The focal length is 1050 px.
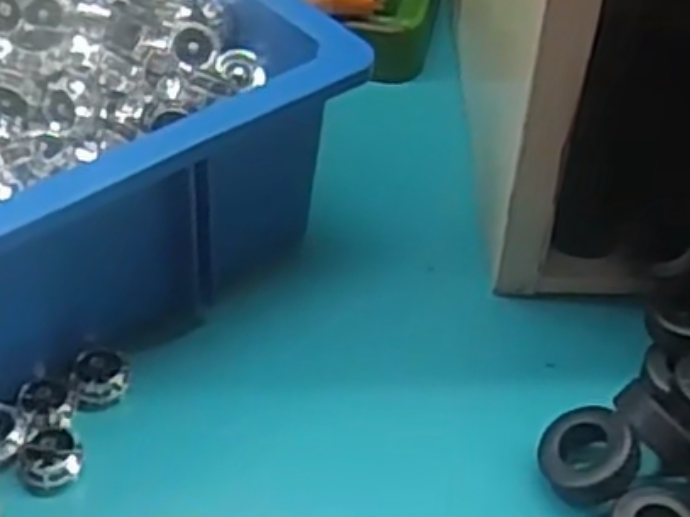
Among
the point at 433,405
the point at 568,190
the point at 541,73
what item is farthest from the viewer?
the point at 568,190

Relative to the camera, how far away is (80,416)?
45.2cm

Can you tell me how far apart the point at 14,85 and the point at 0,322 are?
0.107 meters

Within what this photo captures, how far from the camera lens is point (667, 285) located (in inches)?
19.44

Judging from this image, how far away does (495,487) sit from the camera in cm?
44.6

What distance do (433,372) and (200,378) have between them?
106 mm

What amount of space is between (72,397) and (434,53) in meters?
0.353

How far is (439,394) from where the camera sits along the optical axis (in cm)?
47.9

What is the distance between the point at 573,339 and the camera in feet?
1.617

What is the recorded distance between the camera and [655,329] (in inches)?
19.00

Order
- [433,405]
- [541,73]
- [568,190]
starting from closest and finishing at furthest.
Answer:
[541,73] < [433,405] < [568,190]

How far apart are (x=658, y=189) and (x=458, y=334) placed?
14.5 centimetres

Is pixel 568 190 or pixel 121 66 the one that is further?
pixel 568 190

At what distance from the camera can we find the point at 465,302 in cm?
51.9

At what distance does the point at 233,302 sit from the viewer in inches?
19.61

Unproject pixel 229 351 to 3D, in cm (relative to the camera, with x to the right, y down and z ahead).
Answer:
(-5.3, 4.3, 48.2)

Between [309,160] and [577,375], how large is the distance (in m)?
0.159

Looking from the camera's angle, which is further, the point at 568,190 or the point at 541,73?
the point at 568,190

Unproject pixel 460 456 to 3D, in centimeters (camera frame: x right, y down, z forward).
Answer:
(5.0, 8.5, 45.7)

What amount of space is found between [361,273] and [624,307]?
0.418 ft

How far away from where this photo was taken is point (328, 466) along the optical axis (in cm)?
46.3

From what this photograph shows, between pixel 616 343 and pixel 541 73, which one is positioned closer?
pixel 541 73

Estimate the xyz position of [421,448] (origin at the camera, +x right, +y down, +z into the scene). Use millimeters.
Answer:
(33, 83, 463)
